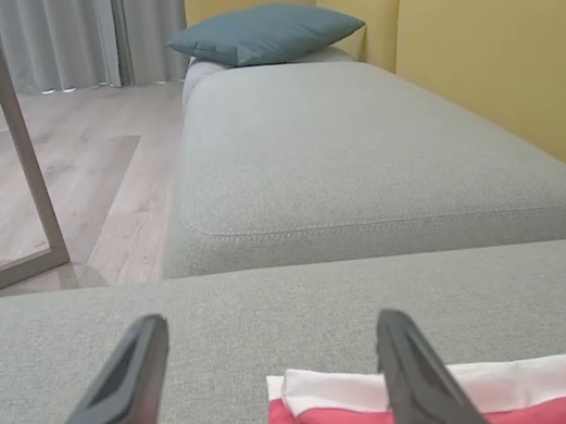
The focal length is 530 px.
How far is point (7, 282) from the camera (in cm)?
119.7
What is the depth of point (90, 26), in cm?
336.9
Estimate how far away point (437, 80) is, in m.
1.25
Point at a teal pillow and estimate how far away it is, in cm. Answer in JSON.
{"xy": [272, 33], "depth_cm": 158.4}
